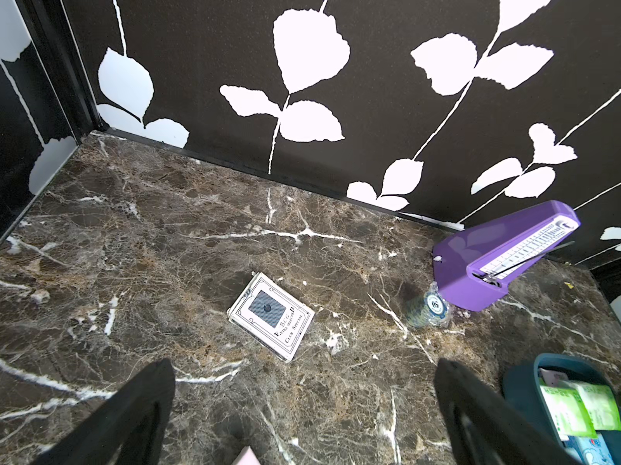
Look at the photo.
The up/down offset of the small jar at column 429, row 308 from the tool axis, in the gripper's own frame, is 17.9 centimetres down.
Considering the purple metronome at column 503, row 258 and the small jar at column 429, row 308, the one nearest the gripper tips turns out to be the small jar.
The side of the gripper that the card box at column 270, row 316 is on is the left.
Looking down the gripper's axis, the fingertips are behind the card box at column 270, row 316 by 18.0 centimetres.
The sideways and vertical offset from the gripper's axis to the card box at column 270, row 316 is 4.8 centimetres to the left and 15.3 centimetres down.
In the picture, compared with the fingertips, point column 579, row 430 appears lower.
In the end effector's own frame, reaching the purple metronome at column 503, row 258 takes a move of 29.1 centimetres to the right, 13.0 centimetres down and 26.6 centimetres forward.
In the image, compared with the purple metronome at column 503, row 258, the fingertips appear lower.
